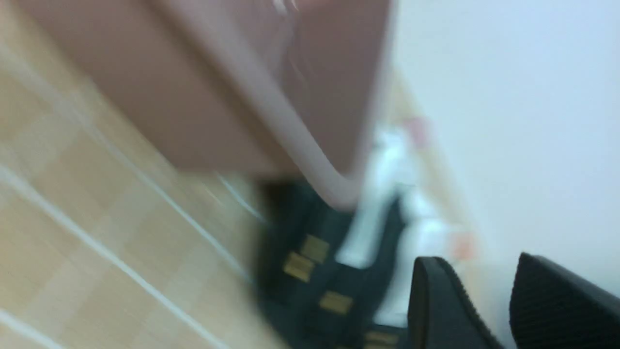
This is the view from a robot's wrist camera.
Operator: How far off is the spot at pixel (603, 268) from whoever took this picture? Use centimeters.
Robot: 81.5 centimeters.
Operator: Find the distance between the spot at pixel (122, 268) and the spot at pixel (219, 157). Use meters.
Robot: 0.067 meters.
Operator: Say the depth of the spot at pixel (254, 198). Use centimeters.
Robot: 30.0 centimeters.
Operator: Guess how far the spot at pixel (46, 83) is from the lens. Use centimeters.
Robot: 18.7 centimeters.
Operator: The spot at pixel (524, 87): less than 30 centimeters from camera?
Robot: No.
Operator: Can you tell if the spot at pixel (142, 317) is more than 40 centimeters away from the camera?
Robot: No.
